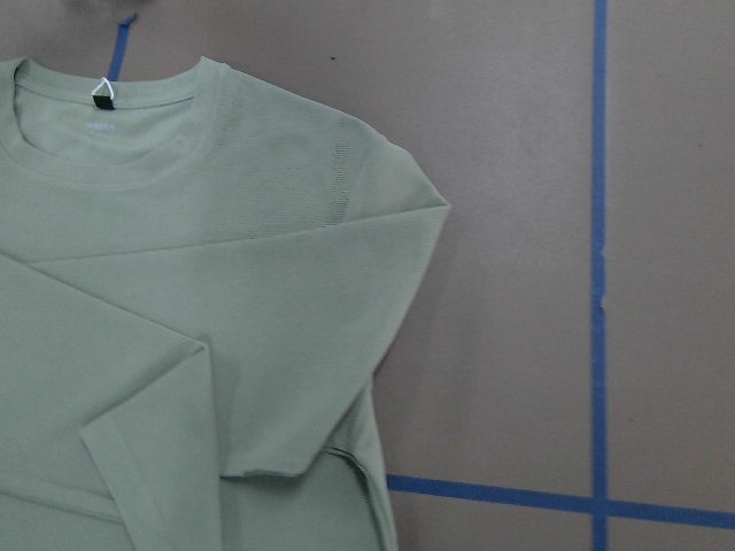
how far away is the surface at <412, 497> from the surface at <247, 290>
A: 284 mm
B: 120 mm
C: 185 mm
C: 185 mm
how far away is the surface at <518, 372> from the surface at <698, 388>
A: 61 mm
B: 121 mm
B: 121 mm
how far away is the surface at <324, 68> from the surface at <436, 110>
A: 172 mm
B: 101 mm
B: 101 mm
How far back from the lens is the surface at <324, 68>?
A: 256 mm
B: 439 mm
B: 439 mm
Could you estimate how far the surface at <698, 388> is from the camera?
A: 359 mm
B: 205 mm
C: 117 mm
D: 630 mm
A: 359 mm
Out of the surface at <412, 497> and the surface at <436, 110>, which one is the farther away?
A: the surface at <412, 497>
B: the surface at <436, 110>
B: the surface at <436, 110>
